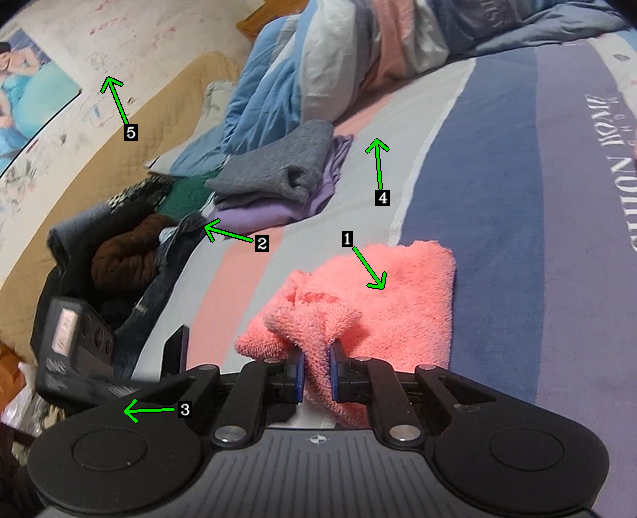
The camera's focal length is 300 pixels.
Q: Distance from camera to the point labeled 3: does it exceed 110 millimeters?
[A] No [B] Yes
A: [A]
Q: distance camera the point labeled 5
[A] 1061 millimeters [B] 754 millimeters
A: [A]
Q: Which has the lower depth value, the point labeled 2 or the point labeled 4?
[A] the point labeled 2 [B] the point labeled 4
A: [B]
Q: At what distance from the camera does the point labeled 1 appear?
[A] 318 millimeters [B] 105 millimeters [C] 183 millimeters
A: [C]
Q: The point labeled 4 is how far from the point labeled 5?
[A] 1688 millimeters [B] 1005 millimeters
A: [A]
